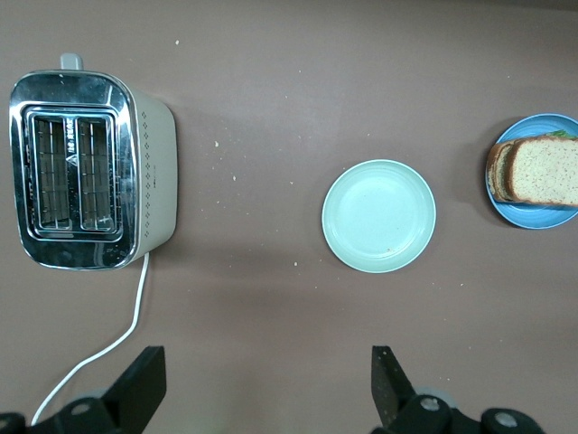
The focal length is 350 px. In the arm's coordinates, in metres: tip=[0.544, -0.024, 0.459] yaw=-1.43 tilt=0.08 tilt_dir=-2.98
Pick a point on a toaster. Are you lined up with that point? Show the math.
Toaster: at (90, 173)
Where the gripper would land: (285, 212)
Error right in the picture ≈ -0.243 m
Error up in the picture ≈ 0.080 m
Picture right, in the arm's axes = (cos(yaw), sin(yaw)) = (cos(-1.43), sin(-1.43)) = (0.140, -0.990)
Picture up, in the arm's axes = (-sin(yaw), cos(yaw)) = (0.990, 0.140)
Move = error right × picture right + error up × picture up = -0.243 × (0.140, -0.990) + 0.080 × (0.990, 0.140) = (0.045, 0.252) m
Goal = tip + move = (0.544, -0.024) + (0.045, 0.252) = (0.589, 0.228) m
Distance to move = √(0.045² + 0.252²) = 0.256 m
Lined up (within 0.02 m)? 0.256 ≥ 0.02, so no
